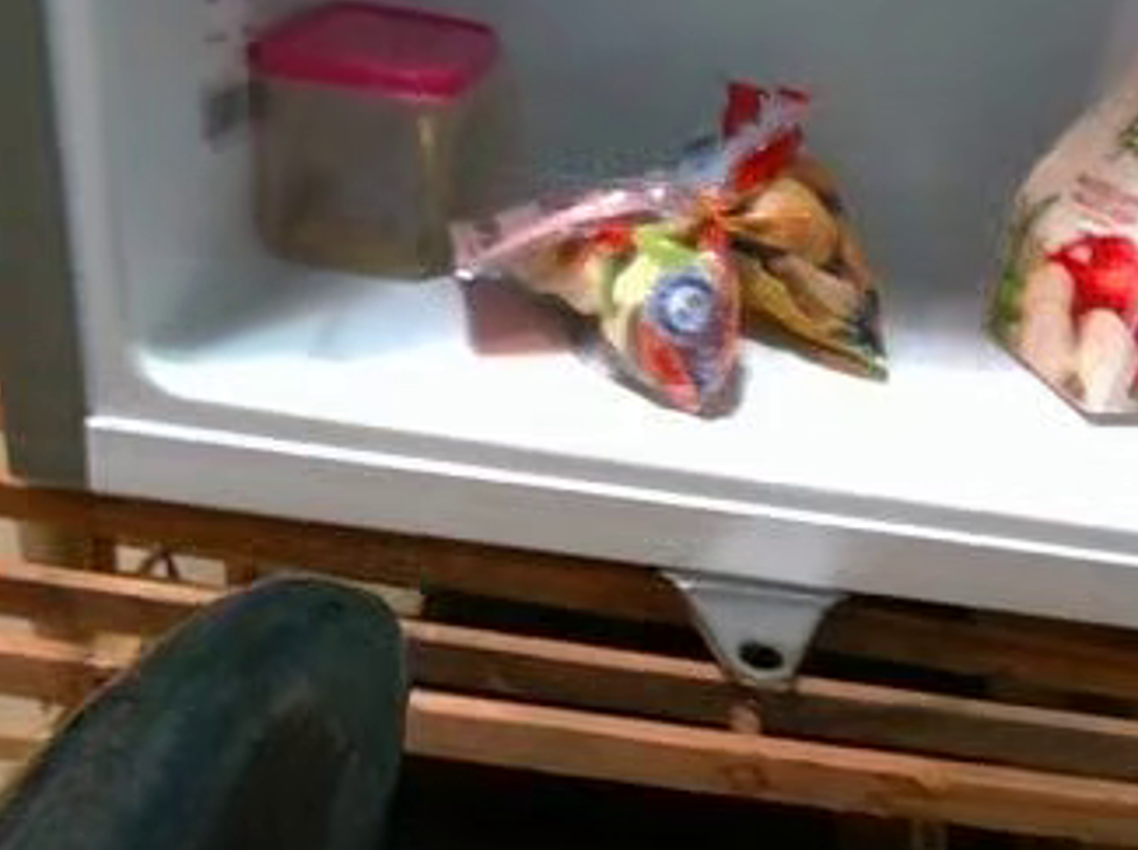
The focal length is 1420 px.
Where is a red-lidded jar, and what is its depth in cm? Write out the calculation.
Pixel: (365, 138)
Edges: (246, 118), (464, 154)
Size in the image = √((464 − 246)² + (154 − 118)²) = 221 px
Actual size ≈ 6.6 cm
Distance = focal length × actual size / size in the image = 1420 × 6.6 / 221 = 42.4 cm
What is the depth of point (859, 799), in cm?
36.7
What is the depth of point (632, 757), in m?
0.364
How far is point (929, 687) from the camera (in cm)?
42.6
